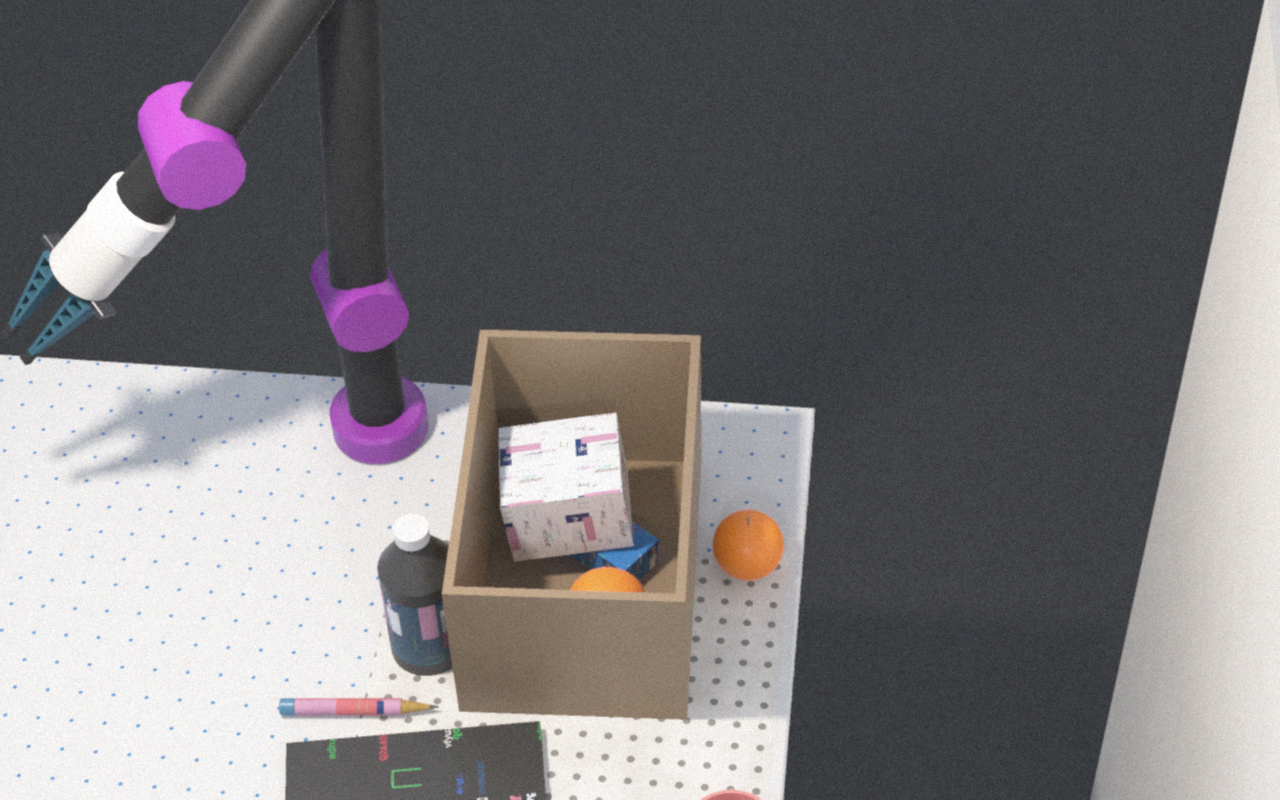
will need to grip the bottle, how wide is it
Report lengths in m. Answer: approximately 0.05 m
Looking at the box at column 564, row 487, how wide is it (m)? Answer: approximately 0.11 m
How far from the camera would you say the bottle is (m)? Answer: approximately 2.00 m
